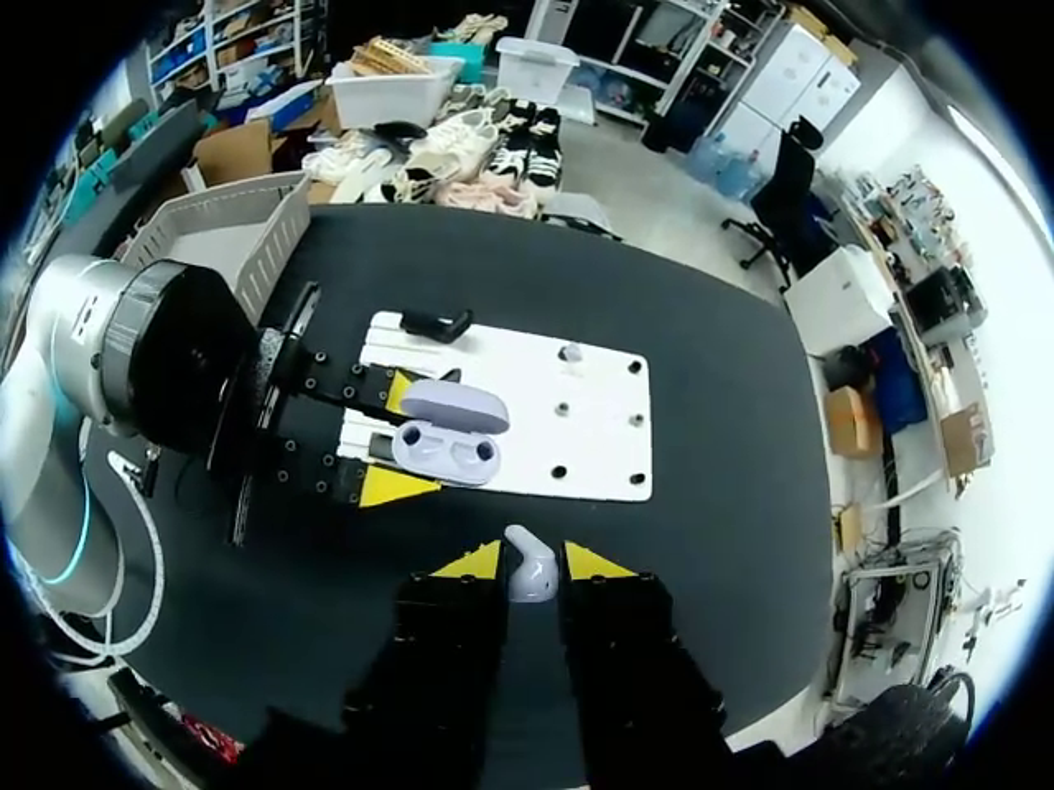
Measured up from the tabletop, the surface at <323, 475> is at 15.9 cm.
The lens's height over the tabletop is 31.0 cm.
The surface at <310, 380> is 16.4 cm above the tabletop.
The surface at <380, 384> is 16.1 cm above the tabletop.
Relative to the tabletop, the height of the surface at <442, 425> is 16.0 cm.
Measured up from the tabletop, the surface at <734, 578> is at 0.0 cm.
